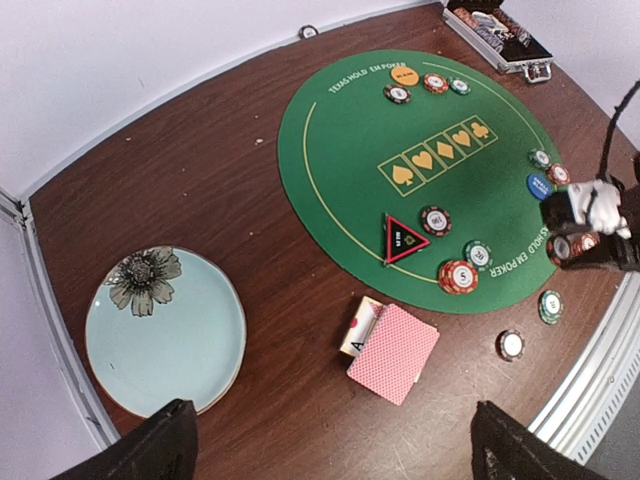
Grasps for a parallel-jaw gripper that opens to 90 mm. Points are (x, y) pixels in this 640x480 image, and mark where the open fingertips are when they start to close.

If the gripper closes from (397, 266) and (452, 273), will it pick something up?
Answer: No

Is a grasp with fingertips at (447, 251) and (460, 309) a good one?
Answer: Yes

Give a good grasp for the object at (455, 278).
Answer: [[441, 257], [469, 302]]

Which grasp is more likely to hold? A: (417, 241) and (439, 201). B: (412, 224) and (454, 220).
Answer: B

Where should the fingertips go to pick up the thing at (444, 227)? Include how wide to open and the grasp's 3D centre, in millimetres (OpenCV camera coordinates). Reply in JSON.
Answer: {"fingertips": [[416, 209], [452, 240]], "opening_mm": 62, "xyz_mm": [136, -34, 418]}

